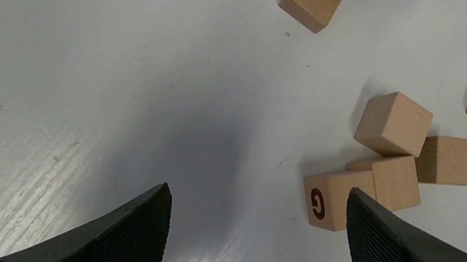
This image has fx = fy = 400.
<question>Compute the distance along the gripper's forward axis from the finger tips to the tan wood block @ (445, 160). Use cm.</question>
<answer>7.0 centimetres</answer>
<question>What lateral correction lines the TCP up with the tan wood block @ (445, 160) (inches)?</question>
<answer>right: 4.4 inches</answer>
